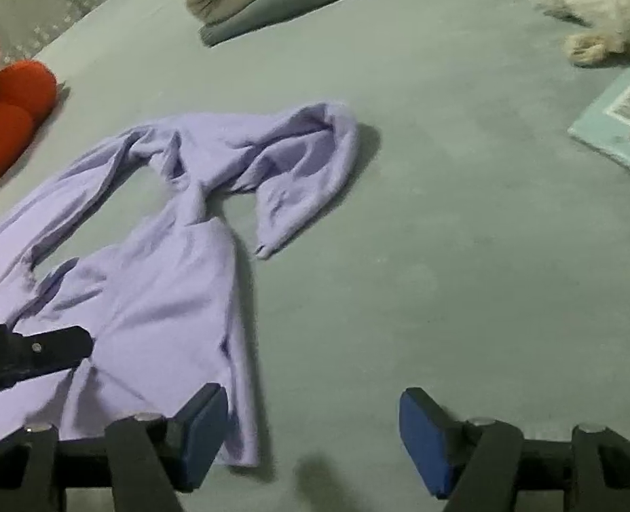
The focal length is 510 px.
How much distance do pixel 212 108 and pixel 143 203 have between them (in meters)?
0.100

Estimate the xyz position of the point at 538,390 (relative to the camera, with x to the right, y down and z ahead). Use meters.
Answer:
(0.069, 0.041, 0.142)

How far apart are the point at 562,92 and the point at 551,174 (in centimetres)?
5.7

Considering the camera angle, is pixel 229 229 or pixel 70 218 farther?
pixel 70 218

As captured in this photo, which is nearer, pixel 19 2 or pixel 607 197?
pixel 607 197

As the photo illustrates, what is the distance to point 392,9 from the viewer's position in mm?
351

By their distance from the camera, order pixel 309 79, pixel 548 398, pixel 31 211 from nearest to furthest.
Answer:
1. pixel 548 398
2. pixel 309 79
3. pixel 31 211

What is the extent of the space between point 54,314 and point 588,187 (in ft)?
1.016

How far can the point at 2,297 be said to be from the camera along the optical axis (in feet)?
1.176

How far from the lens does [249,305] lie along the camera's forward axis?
0.742ft

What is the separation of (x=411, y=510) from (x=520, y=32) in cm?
26.0

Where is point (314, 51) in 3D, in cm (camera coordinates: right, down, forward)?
(0.0, -15.6, 36.4)

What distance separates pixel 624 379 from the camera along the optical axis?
129 millimetres

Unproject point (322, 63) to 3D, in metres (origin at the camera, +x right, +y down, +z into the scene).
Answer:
(0.005, -0.138, 0.345)

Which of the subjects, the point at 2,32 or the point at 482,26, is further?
the point at 2,32

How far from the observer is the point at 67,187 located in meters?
0.437

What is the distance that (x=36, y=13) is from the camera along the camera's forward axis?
2.004 metres

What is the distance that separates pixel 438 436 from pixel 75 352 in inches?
7.42

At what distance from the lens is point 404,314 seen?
0.604ft

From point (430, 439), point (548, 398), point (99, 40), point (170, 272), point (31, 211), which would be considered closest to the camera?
point (430, 439)

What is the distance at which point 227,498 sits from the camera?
16.9 cm

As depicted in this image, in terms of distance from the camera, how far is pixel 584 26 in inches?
9.44

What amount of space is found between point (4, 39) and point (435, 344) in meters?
2.714
